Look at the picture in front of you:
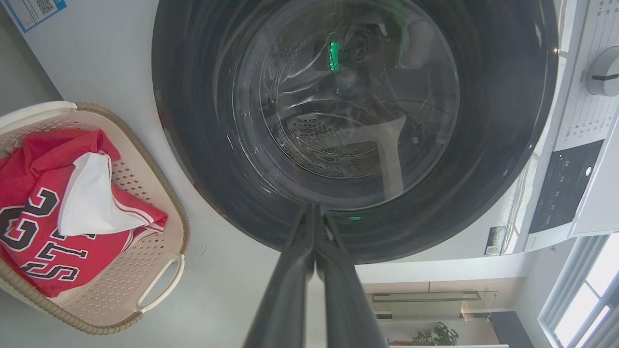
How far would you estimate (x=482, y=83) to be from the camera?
25.1cm

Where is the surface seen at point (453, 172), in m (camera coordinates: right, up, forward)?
(0.187, -0.003, 0.304)

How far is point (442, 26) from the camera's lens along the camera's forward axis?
248 millimetres

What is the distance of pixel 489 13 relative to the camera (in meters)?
0.213

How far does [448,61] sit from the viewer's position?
0.268 m

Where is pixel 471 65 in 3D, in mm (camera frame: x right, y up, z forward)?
(177, 116, 251)

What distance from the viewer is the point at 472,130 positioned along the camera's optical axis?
0.912ft

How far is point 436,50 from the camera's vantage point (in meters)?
0.269

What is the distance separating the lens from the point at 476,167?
11.28 inches

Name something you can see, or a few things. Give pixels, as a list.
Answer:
- door [193,145]
- basket [159,285]

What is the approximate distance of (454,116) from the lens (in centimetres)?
28.8
